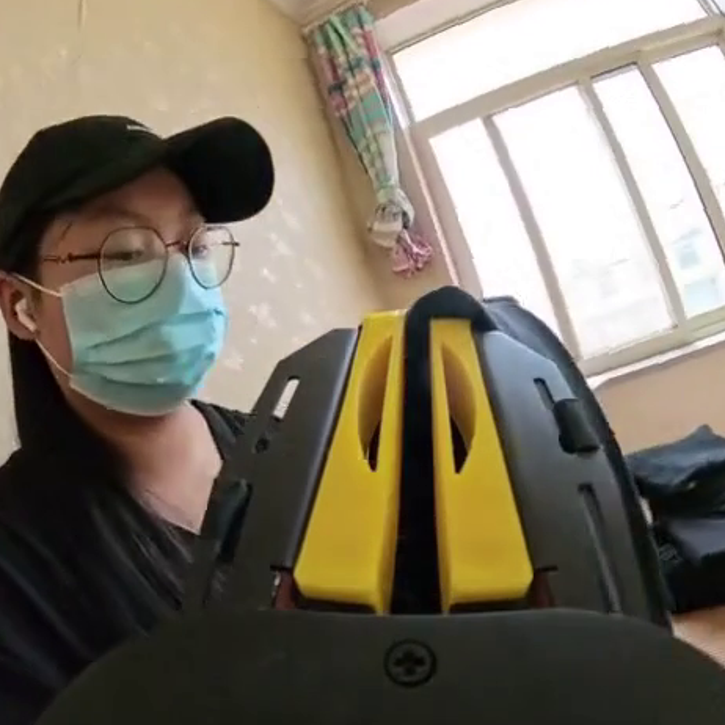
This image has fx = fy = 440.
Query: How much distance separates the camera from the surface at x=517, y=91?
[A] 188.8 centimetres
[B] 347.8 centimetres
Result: A
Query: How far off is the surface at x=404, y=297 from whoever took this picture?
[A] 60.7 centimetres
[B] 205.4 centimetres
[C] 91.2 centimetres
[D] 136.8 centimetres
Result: B
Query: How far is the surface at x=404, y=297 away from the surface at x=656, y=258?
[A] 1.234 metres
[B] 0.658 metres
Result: A
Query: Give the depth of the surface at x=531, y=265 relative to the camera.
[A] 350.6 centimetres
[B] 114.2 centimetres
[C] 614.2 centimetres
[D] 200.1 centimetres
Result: D
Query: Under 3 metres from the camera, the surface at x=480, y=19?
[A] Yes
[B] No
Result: A
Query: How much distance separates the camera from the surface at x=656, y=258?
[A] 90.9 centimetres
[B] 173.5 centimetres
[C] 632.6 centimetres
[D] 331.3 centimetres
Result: B
